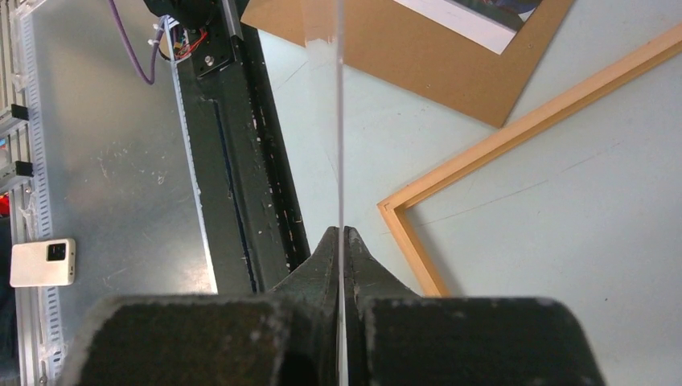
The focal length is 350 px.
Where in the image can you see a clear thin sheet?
(339, 121)

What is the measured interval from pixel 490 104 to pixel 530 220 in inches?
5.20

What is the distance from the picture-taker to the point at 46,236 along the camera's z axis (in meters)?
0.63

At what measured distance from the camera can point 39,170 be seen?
660 millimetres

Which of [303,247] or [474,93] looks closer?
[474,93]

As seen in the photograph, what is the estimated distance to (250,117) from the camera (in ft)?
1.62

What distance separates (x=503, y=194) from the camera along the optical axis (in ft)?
1.21

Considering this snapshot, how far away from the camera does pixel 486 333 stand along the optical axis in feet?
0.11

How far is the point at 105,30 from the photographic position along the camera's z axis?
0.63m

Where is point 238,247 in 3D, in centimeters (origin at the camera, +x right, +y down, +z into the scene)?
(-14.6, 7.3, 47.8)

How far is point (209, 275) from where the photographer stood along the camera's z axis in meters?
0.49

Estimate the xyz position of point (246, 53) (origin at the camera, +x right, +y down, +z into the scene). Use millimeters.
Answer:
(-146, -212, 516)

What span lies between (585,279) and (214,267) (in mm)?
447

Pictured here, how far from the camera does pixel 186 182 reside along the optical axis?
20.60 inches

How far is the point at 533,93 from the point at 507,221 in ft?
0.46

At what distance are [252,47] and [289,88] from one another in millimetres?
101

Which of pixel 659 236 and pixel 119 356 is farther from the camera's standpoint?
pixel 659 236

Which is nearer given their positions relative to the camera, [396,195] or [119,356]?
[119,356]
